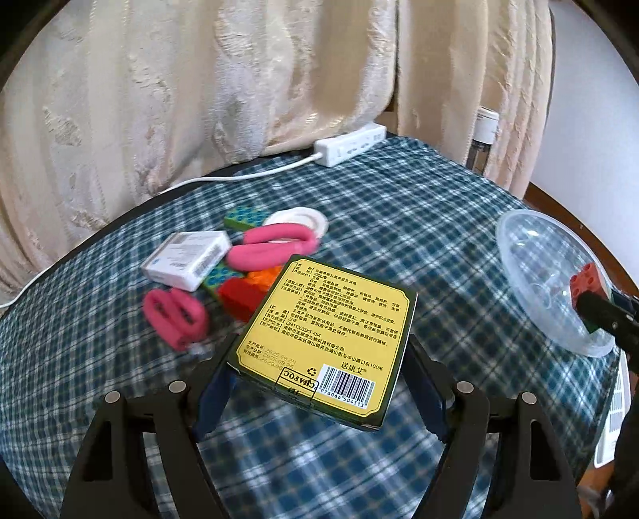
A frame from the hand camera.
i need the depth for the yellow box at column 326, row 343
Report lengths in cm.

9 centimetres.

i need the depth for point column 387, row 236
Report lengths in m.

0.26 metres.

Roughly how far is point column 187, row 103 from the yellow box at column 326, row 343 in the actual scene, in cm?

38 centimetres.

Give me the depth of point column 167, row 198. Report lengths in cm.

36 centimetres.

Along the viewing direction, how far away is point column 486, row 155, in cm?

55 centimetres.

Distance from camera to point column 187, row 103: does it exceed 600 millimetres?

Nope.

